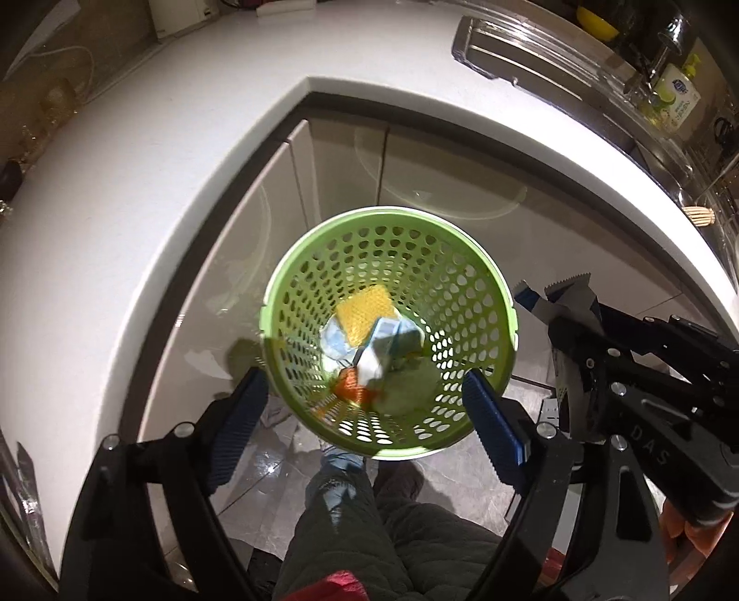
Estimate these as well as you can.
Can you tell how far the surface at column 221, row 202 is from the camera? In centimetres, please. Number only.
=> 17
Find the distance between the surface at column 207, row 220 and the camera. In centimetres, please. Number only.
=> 16
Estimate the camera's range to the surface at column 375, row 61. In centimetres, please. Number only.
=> 19
